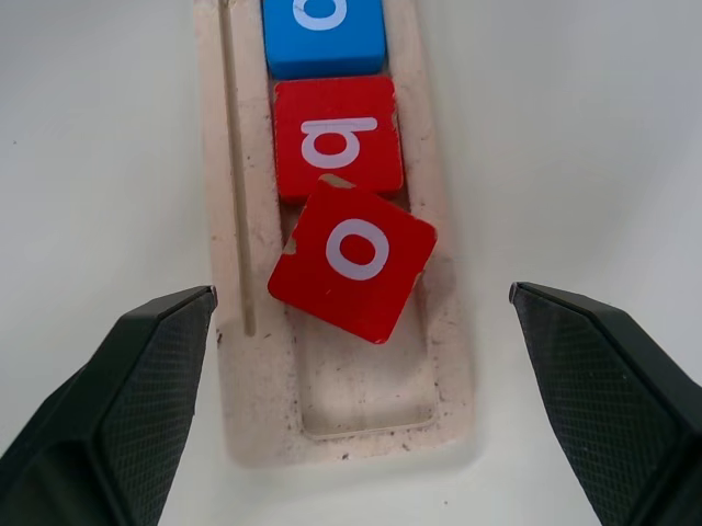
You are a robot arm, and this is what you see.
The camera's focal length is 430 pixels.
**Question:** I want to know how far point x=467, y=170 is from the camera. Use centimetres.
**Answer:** About 12.1 cm.

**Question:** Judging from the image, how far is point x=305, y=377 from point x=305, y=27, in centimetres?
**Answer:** It's about 9.2 cm.

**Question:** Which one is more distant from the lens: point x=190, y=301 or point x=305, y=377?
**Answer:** Probably point x=305, y=377.

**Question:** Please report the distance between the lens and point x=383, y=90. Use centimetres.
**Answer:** It's roughly 11.4 cm from the lens.

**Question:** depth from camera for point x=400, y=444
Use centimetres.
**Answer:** About 10.6 cm.

